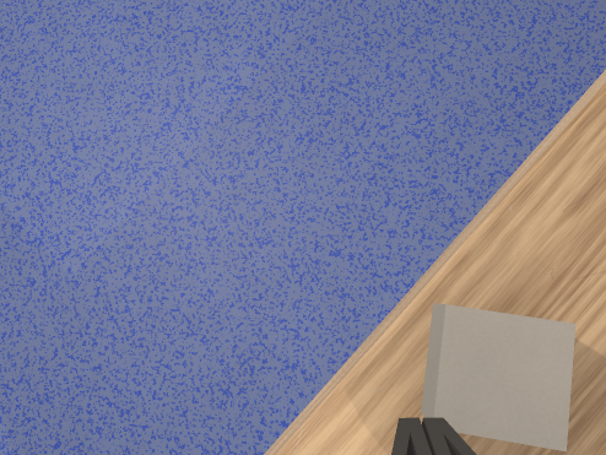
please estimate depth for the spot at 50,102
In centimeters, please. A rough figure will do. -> 83 cm.
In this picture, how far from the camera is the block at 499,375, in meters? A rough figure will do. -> It's roughly 0.11 m from the lens.
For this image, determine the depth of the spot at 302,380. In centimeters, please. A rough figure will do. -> 73 cm, roughly.
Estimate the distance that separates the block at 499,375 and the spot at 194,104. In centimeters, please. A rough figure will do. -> Roughly 78 cm.
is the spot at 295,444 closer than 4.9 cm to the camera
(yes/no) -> No.
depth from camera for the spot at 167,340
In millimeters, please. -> Around 758 mm.
